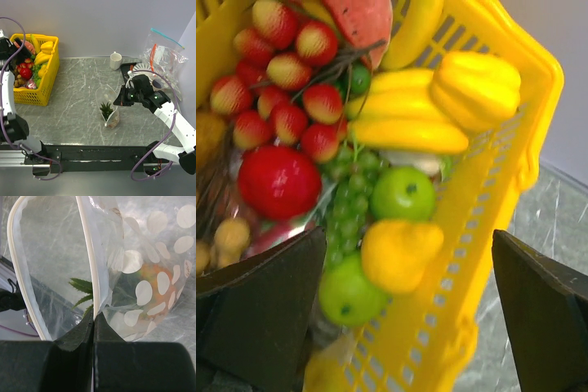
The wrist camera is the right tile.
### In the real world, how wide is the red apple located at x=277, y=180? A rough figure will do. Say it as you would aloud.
Eight centimetres

